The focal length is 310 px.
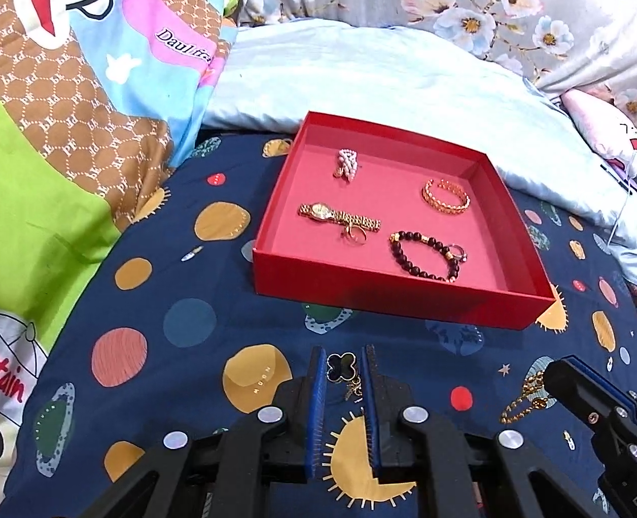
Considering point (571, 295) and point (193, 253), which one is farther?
point (571, 295)

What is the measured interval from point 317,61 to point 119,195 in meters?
0.48

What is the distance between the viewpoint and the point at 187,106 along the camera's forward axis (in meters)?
0.34

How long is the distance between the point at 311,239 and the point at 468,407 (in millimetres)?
191

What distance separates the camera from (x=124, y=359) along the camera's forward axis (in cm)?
18.3

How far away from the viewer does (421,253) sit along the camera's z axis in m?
0.28

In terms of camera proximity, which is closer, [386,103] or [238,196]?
[238,196]

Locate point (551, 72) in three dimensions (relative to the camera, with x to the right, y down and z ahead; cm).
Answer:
(85.6, -72.9, 77.2)

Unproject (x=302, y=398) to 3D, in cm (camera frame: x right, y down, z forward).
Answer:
(-0.5, 4.1, 8.7)

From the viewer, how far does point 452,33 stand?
82.1 centimetres

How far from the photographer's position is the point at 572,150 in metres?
0.58

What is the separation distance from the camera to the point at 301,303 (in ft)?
0.76

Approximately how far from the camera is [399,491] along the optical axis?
15.0cm

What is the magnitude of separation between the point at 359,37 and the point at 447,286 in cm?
92.2

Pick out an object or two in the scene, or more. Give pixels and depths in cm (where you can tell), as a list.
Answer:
- cartoon quilt [38, 137]
- red tray [393, 300]: 21.7 cm
- dark bead bracelet [423, 256]
- navy planet-print bedspread [180, 320]: 21.1 cm
- black clover pendant [343, 364]: 12.5 cm
- light blue pillow [393, 81]: 52.8 cm

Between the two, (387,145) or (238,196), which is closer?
(238,196)

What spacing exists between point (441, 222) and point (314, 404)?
284 millimetres

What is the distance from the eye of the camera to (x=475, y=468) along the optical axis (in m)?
0.06
